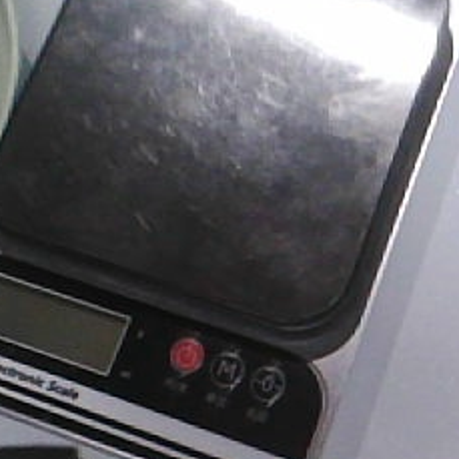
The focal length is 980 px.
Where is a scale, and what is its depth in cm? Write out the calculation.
Position in the image: (201, 169)
Opposite edges: (11, 117), (387, 250)
Apparent span = √((387 − 11)² + (250 − 117)²) = 399 px
True span ≈ 14.2 cm
Distance from the camera = focal length × true span / apparent span = 980 × 14.2 / 399 = 34.9 cm
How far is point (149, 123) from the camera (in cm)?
34.7
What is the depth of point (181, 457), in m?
0.32
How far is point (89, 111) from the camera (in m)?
0.35
